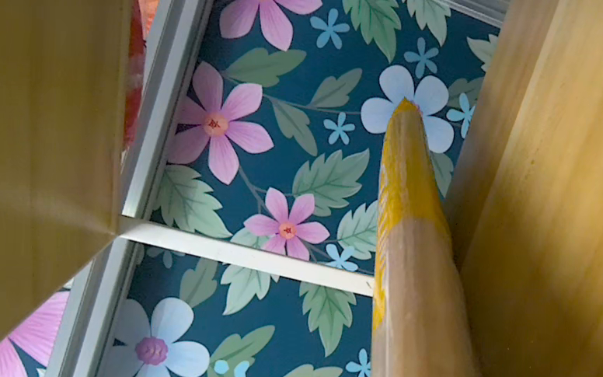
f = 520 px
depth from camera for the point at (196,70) 518 millimetres
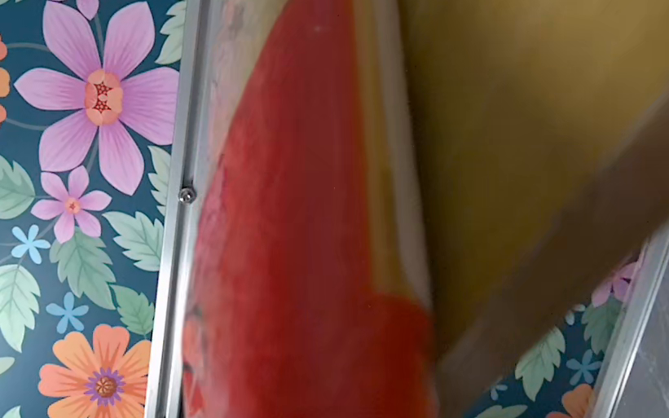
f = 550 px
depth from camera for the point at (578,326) 574 millimetres
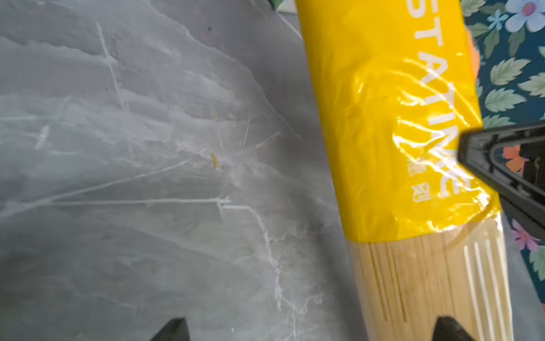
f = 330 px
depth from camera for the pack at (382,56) 151 millimetres
